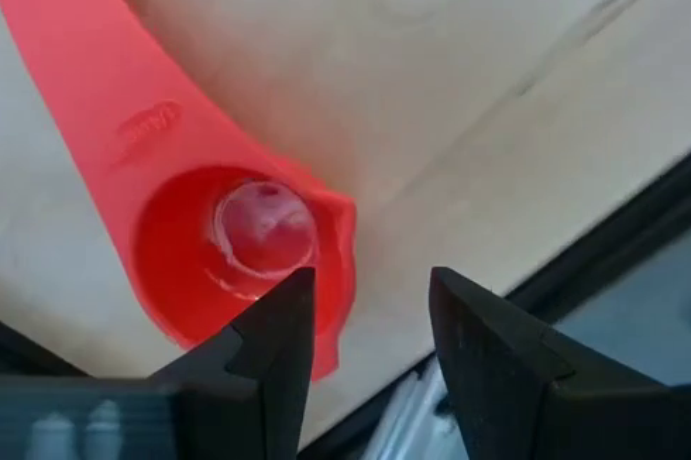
How much reach is still needed along the approach axis to get level with the red cup near column 236, row 240? A rough figure will do.
Answer: 0.04 meters
Is the red cup near column 236, row 240 to the gripper's left or to its right?
Answer: left
